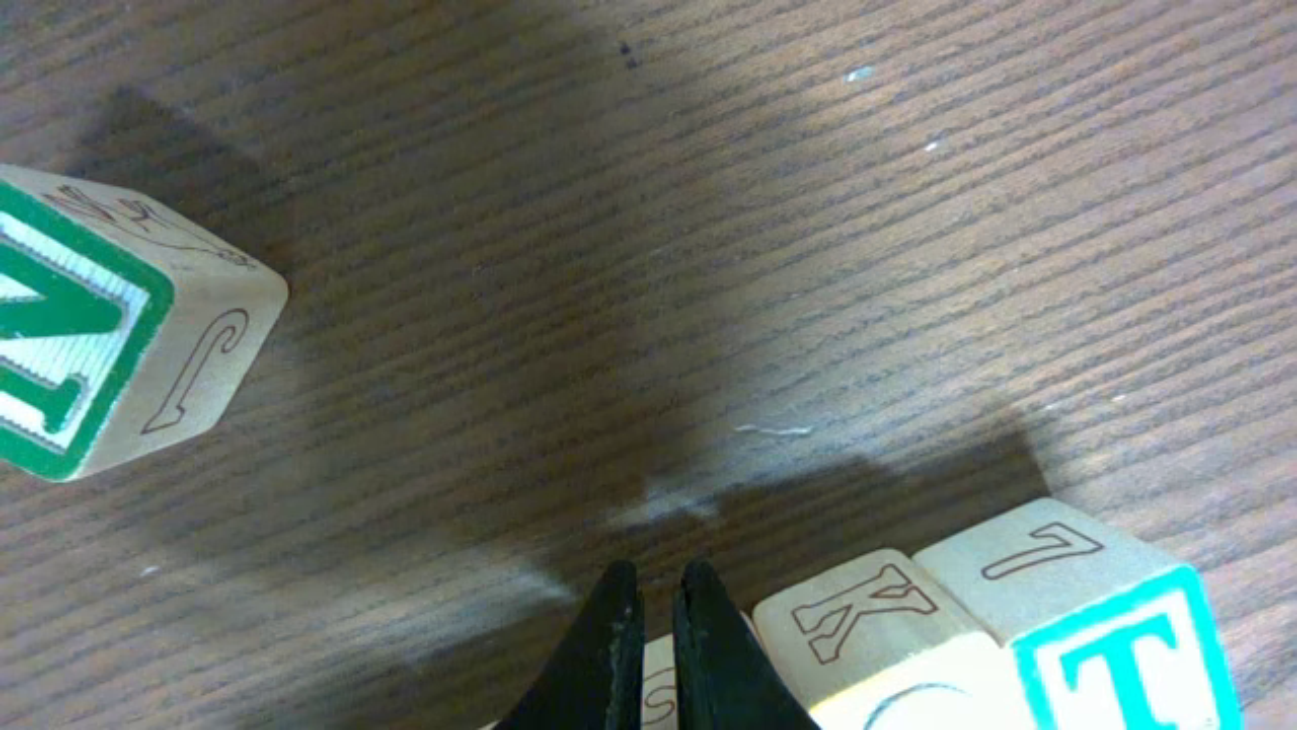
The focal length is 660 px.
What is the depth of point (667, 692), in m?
0.105
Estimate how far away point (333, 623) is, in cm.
11.3
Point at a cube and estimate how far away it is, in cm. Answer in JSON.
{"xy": [142, 307], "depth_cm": 7.6}
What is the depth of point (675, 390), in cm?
11.3
